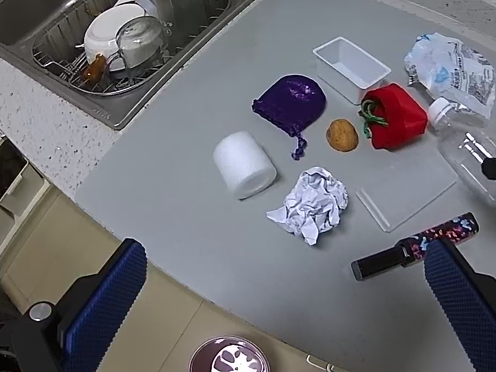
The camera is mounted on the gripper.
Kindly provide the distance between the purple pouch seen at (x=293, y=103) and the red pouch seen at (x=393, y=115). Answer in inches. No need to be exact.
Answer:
4 in
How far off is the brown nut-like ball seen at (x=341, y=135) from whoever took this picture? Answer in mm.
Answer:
332 mm
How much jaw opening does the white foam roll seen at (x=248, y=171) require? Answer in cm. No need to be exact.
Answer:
4 cm
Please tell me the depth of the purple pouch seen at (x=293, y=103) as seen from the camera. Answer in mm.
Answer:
355 mm
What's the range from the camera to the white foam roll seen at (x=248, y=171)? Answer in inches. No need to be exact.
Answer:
11 in
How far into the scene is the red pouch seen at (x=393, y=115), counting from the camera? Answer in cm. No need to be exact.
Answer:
31 cm
